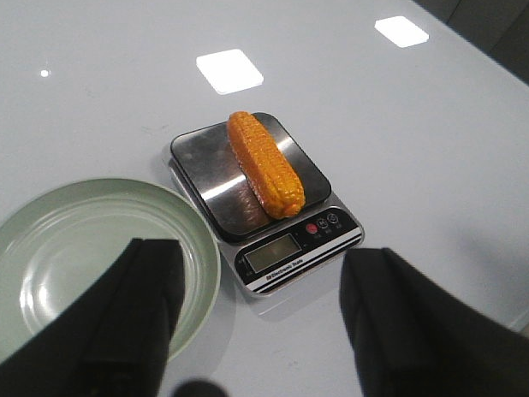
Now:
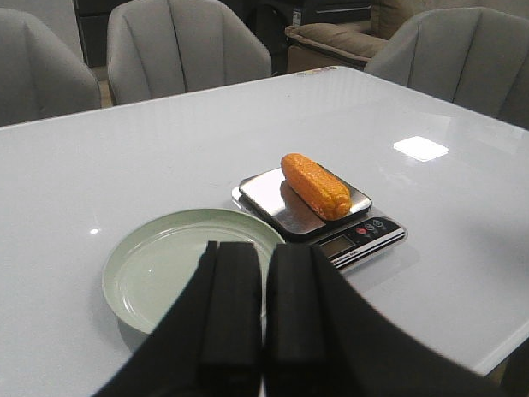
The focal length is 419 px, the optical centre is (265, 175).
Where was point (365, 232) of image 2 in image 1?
[315, 230]
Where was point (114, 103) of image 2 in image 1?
out of view
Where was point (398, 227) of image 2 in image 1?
[355, 225]
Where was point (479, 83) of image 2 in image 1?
[486, 1]
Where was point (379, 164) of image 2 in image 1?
[351, 118]
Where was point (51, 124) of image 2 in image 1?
out of view
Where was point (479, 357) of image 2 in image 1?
out of view
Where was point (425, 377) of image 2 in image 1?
on the gripper
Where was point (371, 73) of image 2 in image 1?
out of view
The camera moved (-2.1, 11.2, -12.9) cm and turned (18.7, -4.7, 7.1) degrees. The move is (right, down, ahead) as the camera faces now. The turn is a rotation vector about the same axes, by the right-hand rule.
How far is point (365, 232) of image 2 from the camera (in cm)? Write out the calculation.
Match in image 1: (315, 230)
Lens distortion: small
Without the rotation = (315, 230) rotated by (-18.7, 4.7, -7.1) degrees = (374, 373)
Disparity in y = 373 - 232 = 141 px
Pixels from centre = 373 - 175 = 198 px
Depth = (focal length * move down - pixels from centre * move ahead) / disparity = (419 * 11.2 - 198 * (-12.9)) / 141 = (4692.8 - (-2554.2)) / 141 = 7247 / 141 = 51.4 cm
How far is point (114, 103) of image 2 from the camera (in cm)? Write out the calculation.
Match in image 1: out of view, so can't triangulate
Depth ≈ 109.2 cm
